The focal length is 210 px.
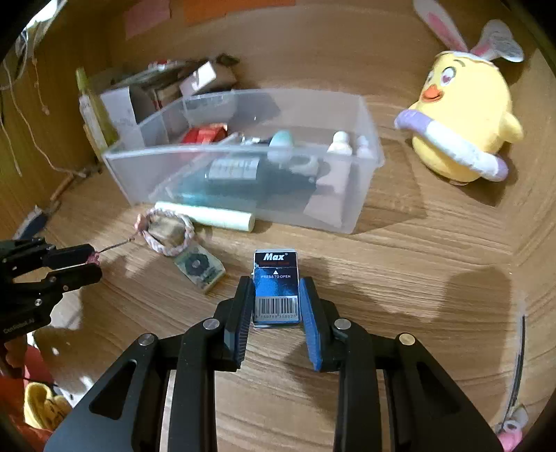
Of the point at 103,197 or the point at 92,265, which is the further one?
the point at 103,197

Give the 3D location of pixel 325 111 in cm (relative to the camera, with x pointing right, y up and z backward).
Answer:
(6.3, 14.8, -23.3)

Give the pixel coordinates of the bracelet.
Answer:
(167, 231)

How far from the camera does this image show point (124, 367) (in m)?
0.048

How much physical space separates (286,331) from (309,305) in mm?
46

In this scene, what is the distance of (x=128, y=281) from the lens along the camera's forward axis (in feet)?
0.515

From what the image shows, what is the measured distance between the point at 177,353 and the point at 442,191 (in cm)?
29.0

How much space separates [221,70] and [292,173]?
0.928 ft

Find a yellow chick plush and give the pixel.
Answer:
(466, 118)

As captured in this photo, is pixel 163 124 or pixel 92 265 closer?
pixel 92 265

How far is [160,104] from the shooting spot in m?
0.279

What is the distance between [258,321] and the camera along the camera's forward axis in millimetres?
111

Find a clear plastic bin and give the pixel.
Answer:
[243, 156]

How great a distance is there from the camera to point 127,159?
161 millimetres

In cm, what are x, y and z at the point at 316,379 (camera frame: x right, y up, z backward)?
(2.5, -8.9, -10.3)

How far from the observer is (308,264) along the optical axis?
157mm

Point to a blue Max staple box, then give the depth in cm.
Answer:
(276, 289), 12.2 cm

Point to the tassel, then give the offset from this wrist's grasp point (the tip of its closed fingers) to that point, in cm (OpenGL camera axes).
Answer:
[93, 257], offset (-17.6, 1.0, -2.2)

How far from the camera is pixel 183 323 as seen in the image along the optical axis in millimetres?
133

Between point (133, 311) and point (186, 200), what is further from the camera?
point (186, 200)

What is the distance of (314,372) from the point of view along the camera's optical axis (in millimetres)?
107

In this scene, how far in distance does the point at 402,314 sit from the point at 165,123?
1.110ft
